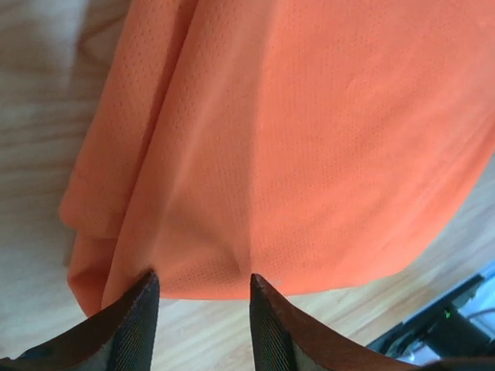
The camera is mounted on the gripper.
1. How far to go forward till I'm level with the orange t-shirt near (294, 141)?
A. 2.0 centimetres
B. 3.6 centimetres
B.
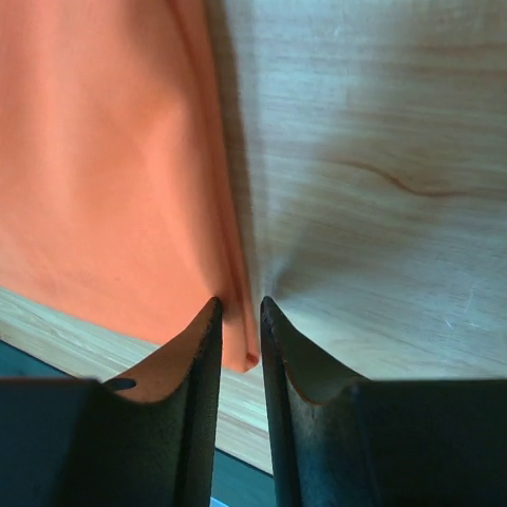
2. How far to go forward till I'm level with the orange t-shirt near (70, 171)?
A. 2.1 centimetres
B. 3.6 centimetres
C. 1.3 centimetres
B.
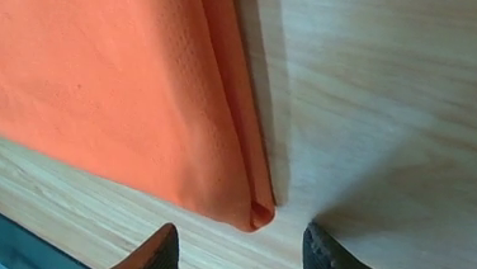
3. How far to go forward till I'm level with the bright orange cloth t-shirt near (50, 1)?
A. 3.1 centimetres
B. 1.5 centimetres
A.
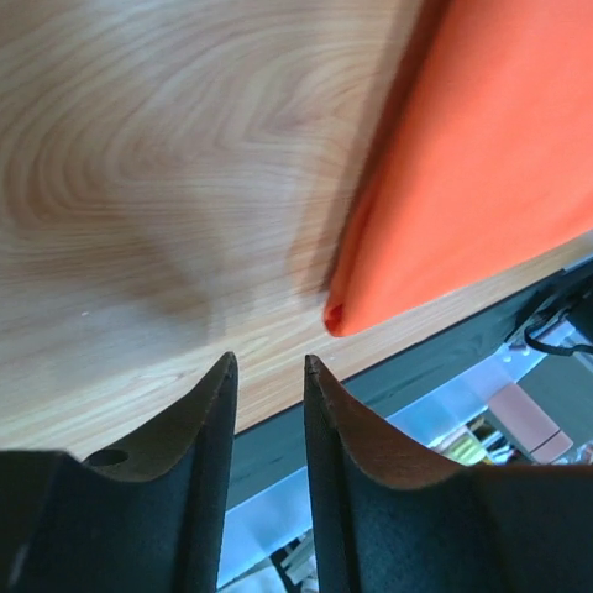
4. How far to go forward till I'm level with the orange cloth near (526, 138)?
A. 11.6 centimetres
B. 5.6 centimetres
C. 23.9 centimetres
B.
